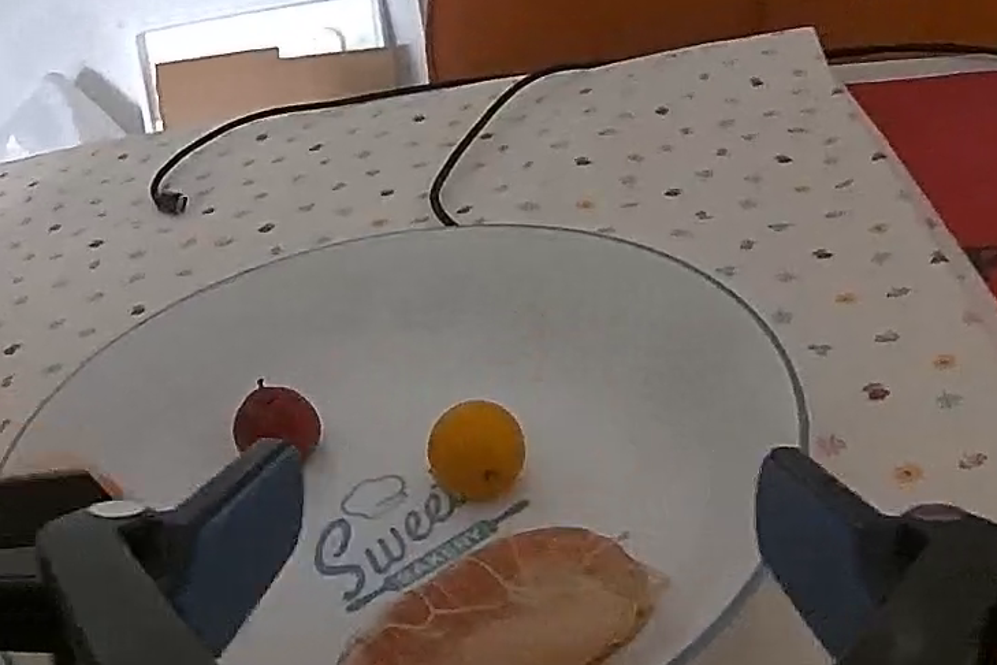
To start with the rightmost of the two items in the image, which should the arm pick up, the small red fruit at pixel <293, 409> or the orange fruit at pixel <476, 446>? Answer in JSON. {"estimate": "the orange fruit"}
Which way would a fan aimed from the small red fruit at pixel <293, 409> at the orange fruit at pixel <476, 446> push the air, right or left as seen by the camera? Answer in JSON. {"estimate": "right"}
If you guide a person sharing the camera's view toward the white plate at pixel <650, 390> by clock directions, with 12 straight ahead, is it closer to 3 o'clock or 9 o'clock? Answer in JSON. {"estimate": "3 o'clock"}
